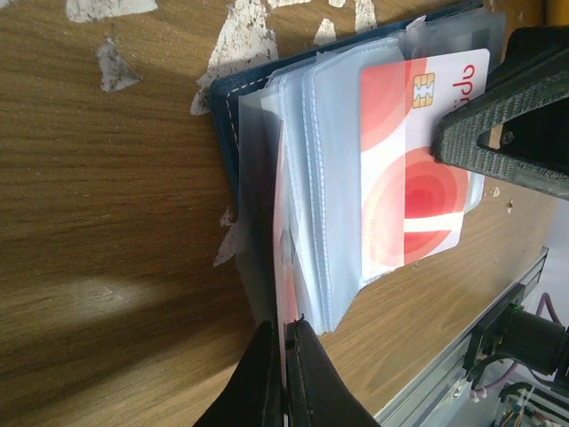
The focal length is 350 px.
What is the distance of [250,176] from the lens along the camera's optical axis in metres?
0.094

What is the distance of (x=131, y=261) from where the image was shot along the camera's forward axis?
8.2 centimetres

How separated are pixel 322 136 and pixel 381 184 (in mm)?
39

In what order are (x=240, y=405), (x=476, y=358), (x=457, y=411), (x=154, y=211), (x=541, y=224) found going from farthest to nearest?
(x=541, y=224) > (x=457, y=411) > (x=476, y=358) > (x=154, y=211) > (x=240, y=405)

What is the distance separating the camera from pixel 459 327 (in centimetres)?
33.0

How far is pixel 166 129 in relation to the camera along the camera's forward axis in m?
0.079

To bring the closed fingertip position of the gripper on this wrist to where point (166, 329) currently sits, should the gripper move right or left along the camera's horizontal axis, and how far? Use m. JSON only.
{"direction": "left", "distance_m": 0.032}

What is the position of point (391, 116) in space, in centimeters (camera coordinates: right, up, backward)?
(3.7, 3.5, -11.9)

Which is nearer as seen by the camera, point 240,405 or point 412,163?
point 240,405

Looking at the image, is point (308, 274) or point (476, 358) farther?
point (476, 358)

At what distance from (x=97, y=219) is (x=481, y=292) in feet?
1.240

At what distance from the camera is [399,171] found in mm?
131

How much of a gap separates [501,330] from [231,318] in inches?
16.88

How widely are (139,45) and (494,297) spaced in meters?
0.465

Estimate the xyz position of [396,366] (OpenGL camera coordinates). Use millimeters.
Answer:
(76, -100, -233)

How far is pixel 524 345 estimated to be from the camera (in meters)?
0.397

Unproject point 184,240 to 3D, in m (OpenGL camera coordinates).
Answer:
(-0.026, -0.006, -0.090)

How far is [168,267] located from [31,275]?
0.096ft

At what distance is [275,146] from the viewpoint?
0.092 meters

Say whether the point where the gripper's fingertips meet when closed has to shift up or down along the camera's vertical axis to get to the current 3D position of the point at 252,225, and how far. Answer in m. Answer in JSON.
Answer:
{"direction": "up", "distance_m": 0.032}

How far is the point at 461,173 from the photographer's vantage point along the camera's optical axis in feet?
0.480

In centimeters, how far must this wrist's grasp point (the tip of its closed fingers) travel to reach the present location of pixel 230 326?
2.4

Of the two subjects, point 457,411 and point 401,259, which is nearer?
point 401,259

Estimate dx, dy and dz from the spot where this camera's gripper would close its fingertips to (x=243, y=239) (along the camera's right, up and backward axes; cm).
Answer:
(-1.3, 2.8, -0.8)

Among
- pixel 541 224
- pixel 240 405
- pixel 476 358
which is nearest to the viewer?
pixel 240 405

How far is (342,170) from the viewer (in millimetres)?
112

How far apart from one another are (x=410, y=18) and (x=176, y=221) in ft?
0.385
